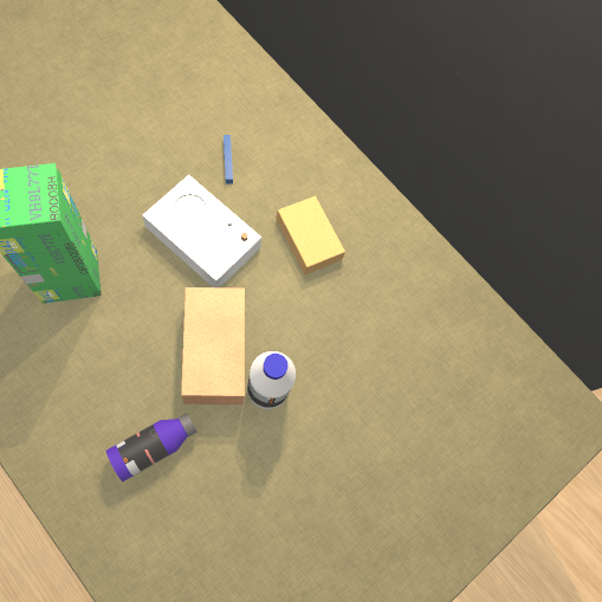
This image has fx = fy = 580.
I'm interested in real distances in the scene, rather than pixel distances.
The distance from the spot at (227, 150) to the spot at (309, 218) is 18.0 cm.
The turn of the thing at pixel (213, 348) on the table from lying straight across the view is 88 deg.
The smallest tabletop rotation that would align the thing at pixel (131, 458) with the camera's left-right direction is 32 deg.
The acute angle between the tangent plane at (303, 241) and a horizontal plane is 1 deg.
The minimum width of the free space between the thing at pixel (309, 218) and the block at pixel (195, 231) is 4.3 cm.
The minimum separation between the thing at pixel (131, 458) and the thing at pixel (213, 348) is 1.7 cm.
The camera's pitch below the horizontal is 68 deg.
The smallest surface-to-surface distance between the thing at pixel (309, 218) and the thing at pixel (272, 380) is 15.8 cm.
